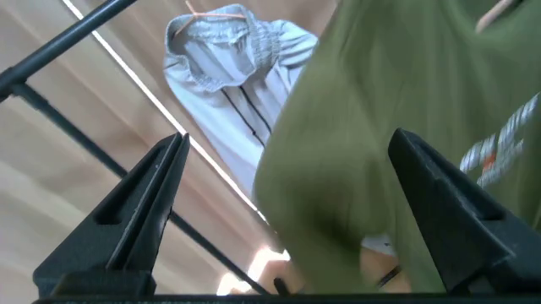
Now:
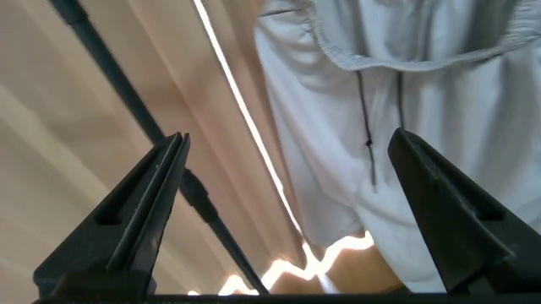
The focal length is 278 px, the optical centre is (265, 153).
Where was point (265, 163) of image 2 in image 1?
[217, 169]
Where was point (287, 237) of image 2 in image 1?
[260, 228]
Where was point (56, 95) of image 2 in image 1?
[38, 158]
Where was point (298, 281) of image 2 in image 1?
[281, 264]
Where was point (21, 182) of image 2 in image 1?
[25, 233]
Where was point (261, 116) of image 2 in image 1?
[199, 134]
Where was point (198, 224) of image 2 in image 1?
[179, 235]
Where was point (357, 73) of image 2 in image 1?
[223, 92]
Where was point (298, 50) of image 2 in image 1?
[192, 85]
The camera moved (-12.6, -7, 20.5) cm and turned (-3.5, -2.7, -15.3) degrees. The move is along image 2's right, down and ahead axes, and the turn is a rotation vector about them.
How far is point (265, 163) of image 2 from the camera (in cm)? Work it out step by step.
In image 1: (217, 169)
Lens distortion: small
Corrected for the turn = (217, 169) rotated by (3.5, 2.7, 15.3) degrees = (230, 141)
Disparity in x = 230 - 265 = -35 px
Pixels from centre = 230 - 265 = -35 px
Depth = (focal length × move right - pixels from centre × move ahead) / disparity = (278 × (-12.6) - (-35) × 20.5) / (-35) = (-3502.8 - (-717.5)) / (-35) = -2785.3 / (-35) = 79.6 cm
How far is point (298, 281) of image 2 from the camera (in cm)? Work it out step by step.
In image 1: (281, 264)
Lens distortion: small
Corrected for the turn = (281, 264) rotated by (3.5, 2.7, 15.3) degrees = (266, 247)
Disparity in y = 247 - 281 = -34 px
Pixels from centre = 247 - 153 = 94 px
Depth = (focal length × move down - pixels from centre × move ahead) / disparity = (278 × (-7) - 94 × 20.5) / (-34) = (-1946 - 1927) / (-34) = -3873 / (-34) = 113.9 cm
